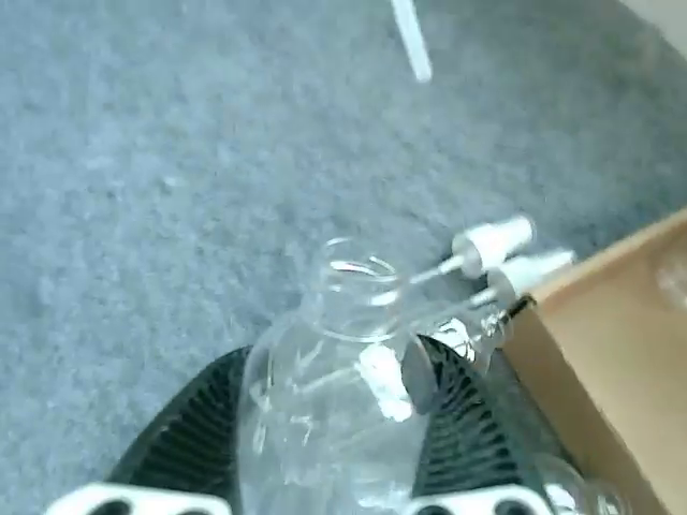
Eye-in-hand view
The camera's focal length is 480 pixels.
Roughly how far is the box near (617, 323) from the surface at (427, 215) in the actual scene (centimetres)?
11.1

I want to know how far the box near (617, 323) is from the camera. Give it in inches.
9.7

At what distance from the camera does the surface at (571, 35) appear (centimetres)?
35.7

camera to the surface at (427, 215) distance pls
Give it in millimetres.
261

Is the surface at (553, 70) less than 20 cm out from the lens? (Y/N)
N

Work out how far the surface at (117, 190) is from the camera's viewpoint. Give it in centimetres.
23.8

